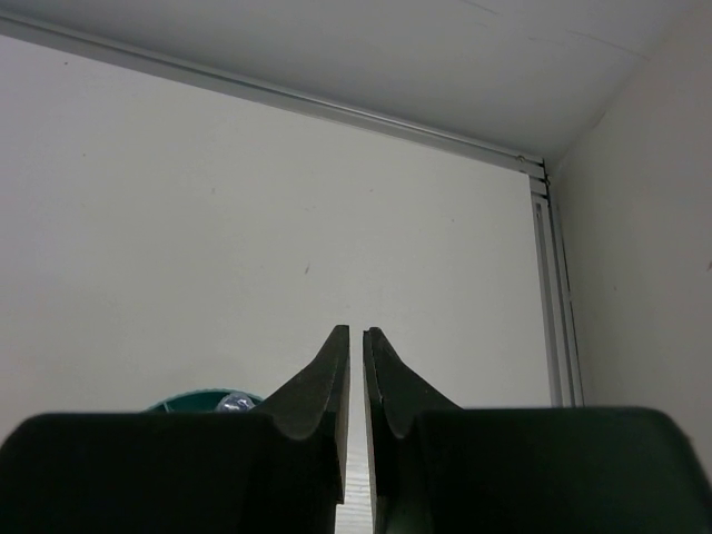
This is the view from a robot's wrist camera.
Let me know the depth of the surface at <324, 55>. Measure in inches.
21.5 in
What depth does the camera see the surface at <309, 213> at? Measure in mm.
485 mm
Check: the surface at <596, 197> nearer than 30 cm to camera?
No
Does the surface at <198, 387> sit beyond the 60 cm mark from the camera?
No
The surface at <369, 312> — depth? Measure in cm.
44.7 cm
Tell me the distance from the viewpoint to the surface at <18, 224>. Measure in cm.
40.1 cm
